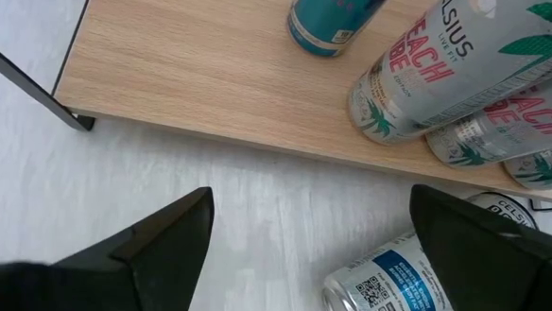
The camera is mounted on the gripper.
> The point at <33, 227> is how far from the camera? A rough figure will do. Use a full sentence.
The distance from the camera to the point at <33, 227> is 20 cm.
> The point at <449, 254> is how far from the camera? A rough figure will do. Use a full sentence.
The distance from the camera to the point at <449, 254> is 8 cm.
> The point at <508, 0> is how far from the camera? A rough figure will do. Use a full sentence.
The distance from the camera to the point at <508, 0> is 10 cm.
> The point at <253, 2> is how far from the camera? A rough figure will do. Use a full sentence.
The distance from the camera to the point at <253, 2> is 22 cm.
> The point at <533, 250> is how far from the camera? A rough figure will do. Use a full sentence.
The distance from the camera to the point at <533, 250> is 6 cm.
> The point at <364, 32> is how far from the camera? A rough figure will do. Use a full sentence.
The distance from the camera to the point at <364, 32> is 24 cm.
